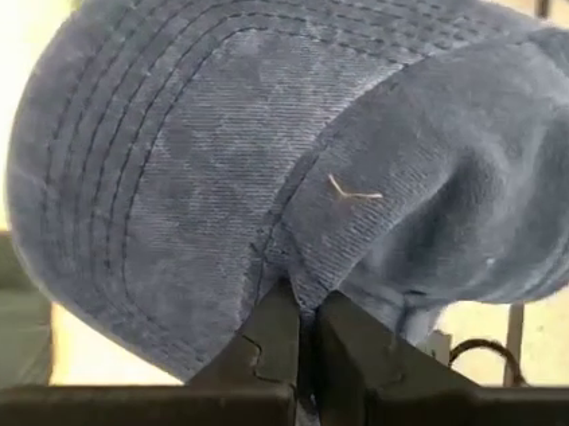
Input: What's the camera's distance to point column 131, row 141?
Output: 11.2 centimetres, roughly.
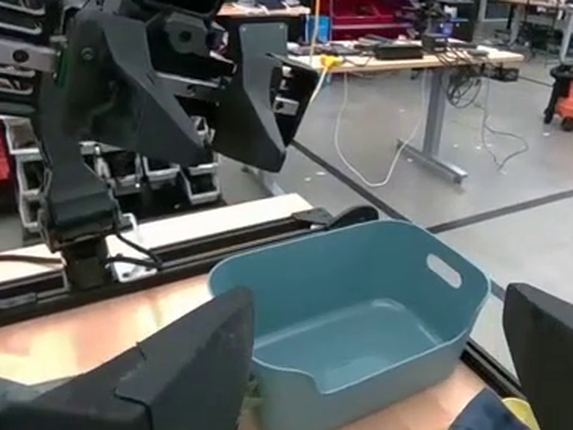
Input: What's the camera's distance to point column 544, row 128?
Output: 396.9 centimetres, roughly.
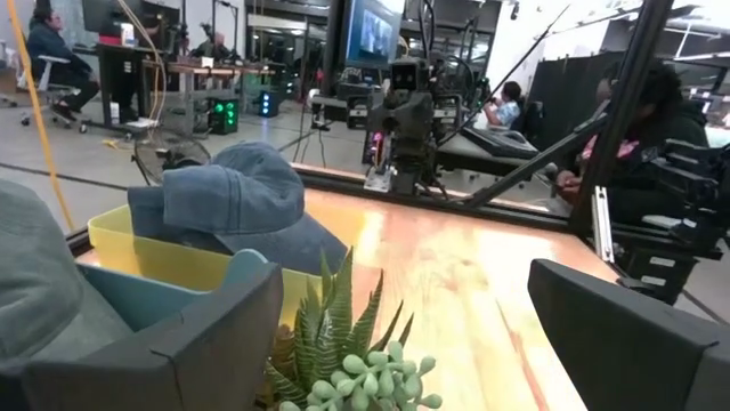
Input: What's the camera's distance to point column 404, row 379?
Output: 18.4 centimetres, roughly.
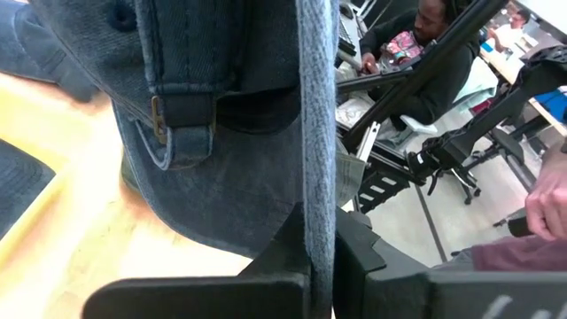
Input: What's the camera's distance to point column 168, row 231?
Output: 36.6 centimetres, roughly.
